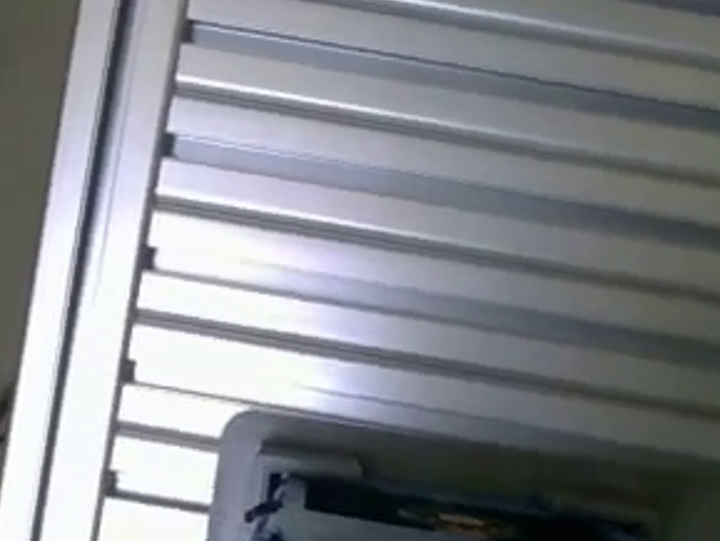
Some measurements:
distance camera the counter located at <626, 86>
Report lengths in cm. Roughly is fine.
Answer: About 35 cm.
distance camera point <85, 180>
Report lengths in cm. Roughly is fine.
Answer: About 34 cm.
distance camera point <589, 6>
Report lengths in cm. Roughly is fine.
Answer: About 36 cm.
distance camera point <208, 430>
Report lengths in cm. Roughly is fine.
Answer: About 34 cm.
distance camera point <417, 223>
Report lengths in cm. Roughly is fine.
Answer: About 35 cm.
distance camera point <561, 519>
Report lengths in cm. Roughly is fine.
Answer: About 30 cm.
